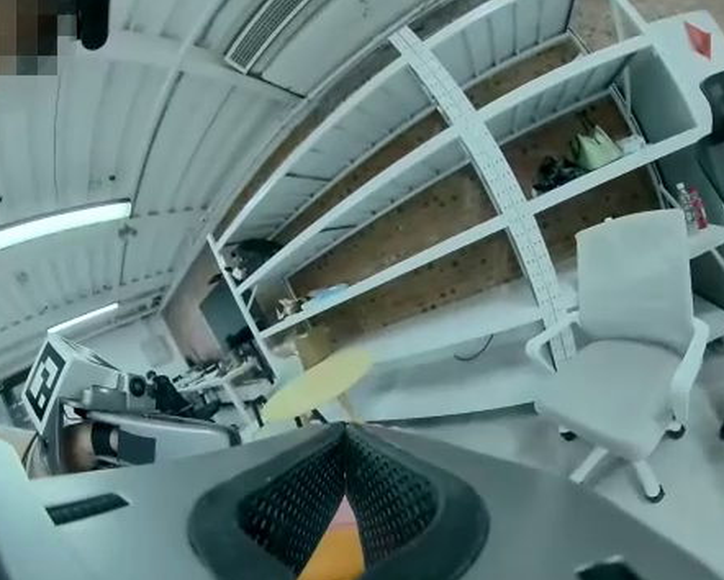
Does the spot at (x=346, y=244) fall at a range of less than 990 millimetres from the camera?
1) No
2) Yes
1
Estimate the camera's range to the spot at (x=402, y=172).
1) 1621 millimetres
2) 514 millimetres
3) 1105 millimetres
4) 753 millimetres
3
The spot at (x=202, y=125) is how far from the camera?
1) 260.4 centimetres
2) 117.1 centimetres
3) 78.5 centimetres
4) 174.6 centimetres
4
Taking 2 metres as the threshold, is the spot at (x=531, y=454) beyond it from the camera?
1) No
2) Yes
1
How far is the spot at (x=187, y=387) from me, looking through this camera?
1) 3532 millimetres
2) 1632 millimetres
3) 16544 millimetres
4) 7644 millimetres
1
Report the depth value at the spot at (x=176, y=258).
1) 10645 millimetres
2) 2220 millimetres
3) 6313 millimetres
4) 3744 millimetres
4
